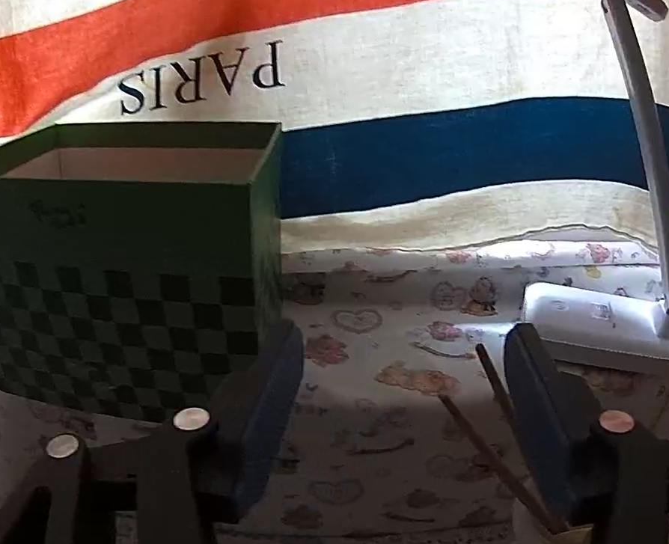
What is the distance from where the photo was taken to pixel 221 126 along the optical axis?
0.278 metres

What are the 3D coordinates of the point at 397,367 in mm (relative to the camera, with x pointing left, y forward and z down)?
(-37, 276, 59)

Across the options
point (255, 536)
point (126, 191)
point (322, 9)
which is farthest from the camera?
point (255, 536)

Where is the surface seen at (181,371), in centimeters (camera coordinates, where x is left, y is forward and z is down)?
(7.2, 20.5, 4.8)

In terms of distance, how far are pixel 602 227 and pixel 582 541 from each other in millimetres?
229

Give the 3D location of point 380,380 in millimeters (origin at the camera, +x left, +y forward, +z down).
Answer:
(-26, 266, 64)

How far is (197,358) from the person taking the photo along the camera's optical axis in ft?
0.662

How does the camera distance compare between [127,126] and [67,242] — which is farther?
[127,126]

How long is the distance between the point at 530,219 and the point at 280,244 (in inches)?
7.28

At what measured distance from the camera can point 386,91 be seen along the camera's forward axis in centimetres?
28.8

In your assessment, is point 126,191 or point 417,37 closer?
point 126,191

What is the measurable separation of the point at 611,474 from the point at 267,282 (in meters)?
0.187

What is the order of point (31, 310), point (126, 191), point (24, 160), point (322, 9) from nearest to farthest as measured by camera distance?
point (126, 191), point (31, 310), point (24, 160), point (322, 9)

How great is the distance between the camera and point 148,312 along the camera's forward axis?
0.622 ft

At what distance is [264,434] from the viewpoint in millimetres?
89

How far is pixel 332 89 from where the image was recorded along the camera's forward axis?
0.967 ft

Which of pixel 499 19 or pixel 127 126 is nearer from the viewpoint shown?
pixel 499 19

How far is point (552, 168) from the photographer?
299 mm

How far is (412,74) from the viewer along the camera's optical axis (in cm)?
27.9

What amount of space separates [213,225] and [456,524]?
28.4 cm

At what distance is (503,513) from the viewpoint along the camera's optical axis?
0.304m

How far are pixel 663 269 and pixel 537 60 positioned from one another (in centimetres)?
16.7

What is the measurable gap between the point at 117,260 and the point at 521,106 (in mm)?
263
